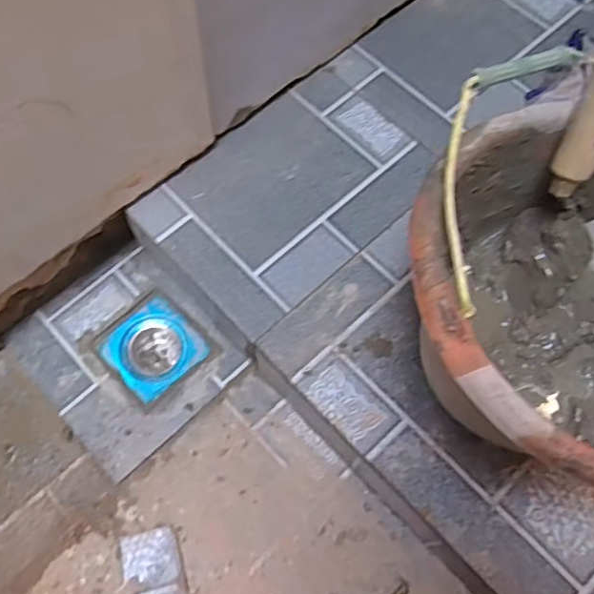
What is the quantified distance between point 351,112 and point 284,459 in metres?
0.405

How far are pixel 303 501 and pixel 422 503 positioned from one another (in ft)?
0.426

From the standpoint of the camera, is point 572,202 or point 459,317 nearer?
point 459,317

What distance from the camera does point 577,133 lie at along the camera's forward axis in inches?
18.92

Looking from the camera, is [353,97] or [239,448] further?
[353,97]

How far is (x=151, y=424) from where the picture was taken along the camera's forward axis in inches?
25.59

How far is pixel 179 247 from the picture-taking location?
0.642 metres

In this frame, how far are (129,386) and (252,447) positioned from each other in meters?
0.156

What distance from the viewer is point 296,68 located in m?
0.722

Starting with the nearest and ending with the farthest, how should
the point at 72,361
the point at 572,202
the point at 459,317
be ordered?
1. the point at 459,317
2. the point at 572,202
3. the point at 72,361

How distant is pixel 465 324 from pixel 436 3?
58.5 centimetres

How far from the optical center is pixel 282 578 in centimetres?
59.8

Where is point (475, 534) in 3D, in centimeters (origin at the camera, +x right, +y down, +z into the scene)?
(15.5, 21.0, 54.5)

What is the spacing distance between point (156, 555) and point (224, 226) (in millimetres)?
345

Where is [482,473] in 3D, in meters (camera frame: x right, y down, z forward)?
(0.168, 0.162, 0.566)

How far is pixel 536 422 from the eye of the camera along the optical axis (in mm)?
389

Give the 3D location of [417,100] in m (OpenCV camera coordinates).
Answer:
(0.139, -0.232, 0.731)

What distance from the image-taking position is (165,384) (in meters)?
0.671

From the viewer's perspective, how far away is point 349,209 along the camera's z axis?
671mm

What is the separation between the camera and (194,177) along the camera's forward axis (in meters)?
0.676

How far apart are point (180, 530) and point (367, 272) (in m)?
0.328

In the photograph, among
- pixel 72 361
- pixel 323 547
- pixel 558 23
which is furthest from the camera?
pixel 558 23

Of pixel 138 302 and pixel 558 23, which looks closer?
pixel 138 302
